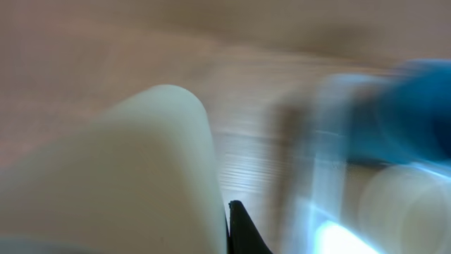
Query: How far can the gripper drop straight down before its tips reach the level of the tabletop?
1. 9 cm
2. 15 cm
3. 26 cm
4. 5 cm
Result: 3
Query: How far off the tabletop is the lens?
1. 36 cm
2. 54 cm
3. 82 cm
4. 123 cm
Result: 1
